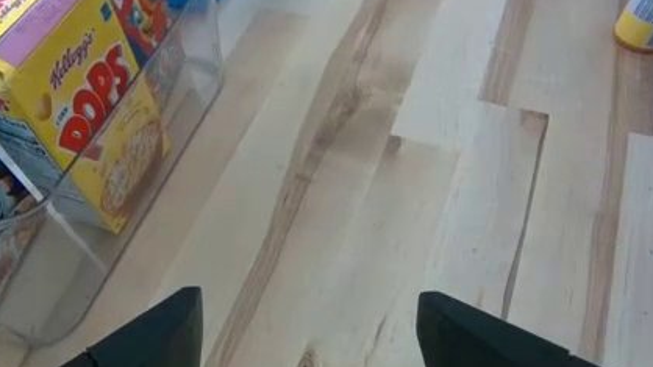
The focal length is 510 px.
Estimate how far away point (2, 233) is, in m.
0.271
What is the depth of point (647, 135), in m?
0.296
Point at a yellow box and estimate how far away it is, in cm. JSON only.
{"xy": [39, 67], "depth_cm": 21.0}
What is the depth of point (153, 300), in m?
0.278
